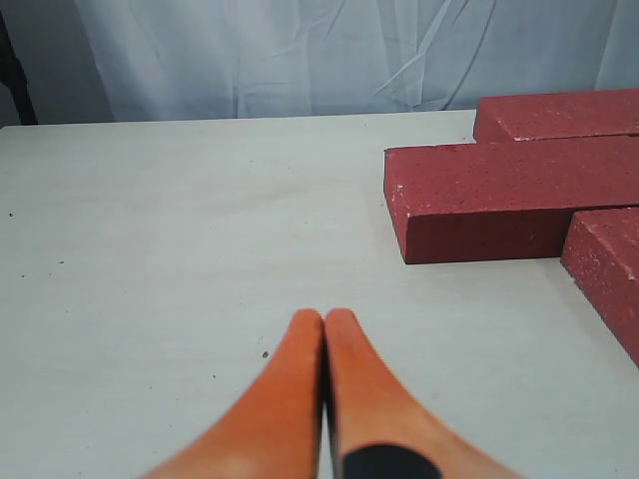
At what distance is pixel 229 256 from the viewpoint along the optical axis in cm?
42.1

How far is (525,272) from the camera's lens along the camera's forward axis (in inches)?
15.45

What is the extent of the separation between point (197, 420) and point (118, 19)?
56.2 centimetres

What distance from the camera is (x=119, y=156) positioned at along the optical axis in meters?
0.596

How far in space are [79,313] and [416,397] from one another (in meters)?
0.251

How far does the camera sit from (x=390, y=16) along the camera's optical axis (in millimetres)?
662

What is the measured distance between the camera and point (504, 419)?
28.6cm

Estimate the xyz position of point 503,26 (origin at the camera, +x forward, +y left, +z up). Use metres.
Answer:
(0.677, -0.253, 0.261)

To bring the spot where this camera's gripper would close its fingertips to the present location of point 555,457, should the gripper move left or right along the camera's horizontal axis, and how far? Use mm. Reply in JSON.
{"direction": "right", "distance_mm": 125}

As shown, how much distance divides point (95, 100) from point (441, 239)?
1.843ft

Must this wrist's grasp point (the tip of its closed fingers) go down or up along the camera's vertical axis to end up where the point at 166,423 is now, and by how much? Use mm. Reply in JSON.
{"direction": "down", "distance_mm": 89}

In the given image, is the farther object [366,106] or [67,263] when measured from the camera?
[366,106]

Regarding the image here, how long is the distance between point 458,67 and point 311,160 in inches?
11.39

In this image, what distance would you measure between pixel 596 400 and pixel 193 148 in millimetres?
488

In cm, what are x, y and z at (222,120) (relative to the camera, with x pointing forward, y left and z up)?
(68.3, 13.3, 13.5)

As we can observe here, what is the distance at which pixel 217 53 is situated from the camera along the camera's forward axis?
2.239 ft

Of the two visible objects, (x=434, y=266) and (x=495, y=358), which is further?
(x=434, y=266)

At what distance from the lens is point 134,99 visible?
716 mm

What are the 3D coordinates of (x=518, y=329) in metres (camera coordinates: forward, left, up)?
(0.342, -0.139, -0.078)

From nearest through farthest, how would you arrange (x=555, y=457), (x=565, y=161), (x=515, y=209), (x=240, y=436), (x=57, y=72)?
(x=240, y=436) → (x=555, y=457) → (x=515, y=209) → (x=565, y=161) → (x=57, y=72)

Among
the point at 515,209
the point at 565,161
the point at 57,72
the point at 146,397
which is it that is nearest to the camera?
the point at 146,397

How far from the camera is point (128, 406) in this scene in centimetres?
30.1

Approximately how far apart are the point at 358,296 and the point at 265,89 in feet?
1.415

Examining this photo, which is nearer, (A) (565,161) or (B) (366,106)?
(A) (565,161)

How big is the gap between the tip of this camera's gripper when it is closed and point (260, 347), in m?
0.227

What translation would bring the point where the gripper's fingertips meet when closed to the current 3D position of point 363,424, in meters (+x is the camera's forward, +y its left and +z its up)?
(-0.049, -0.005, 0.002)

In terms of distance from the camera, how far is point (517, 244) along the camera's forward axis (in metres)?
0.398
